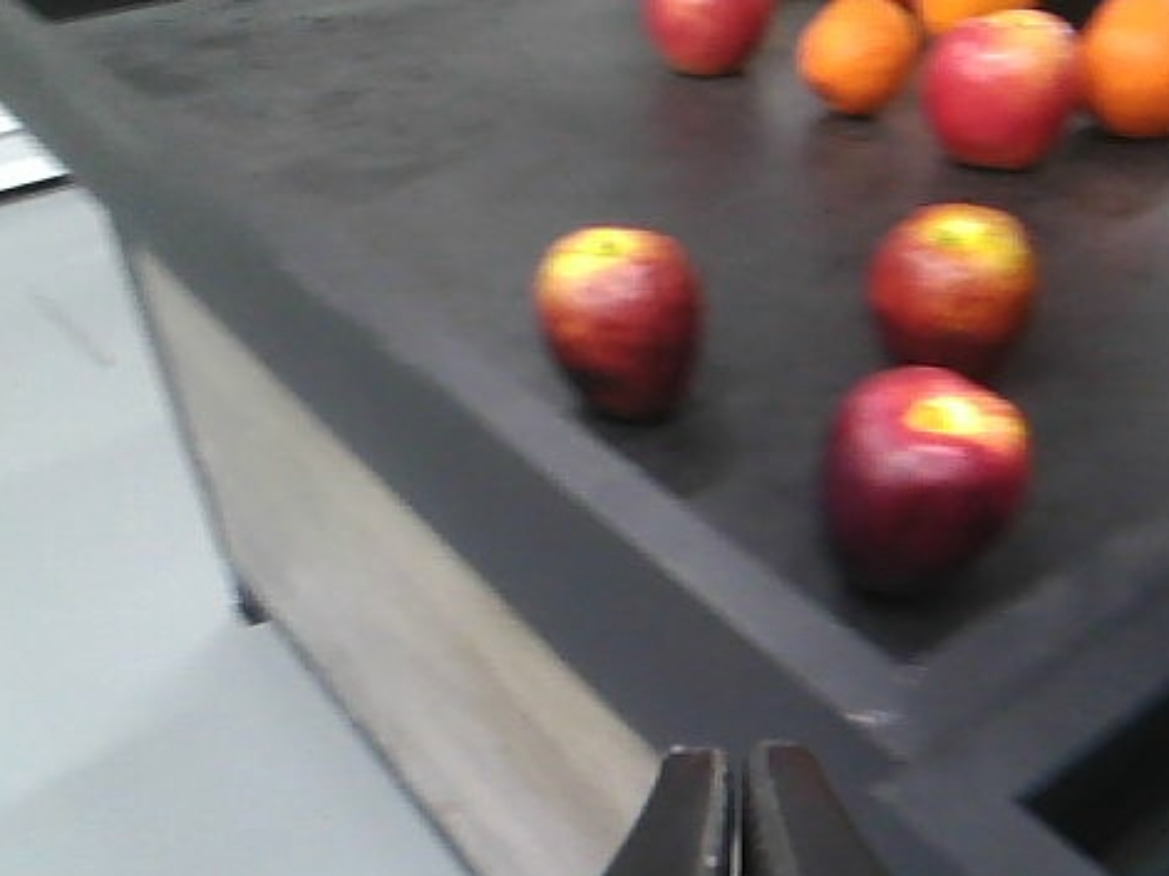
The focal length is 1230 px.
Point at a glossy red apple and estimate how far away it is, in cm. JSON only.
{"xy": [924, 460], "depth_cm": 41.1}
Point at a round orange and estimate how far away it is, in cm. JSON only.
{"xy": [1152, 48], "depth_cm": 78.4}
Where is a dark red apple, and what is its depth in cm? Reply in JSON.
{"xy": [1003, 80], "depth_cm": 75.1}
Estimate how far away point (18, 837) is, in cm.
126.8
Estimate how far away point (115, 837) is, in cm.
126.3
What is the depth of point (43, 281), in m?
2.302
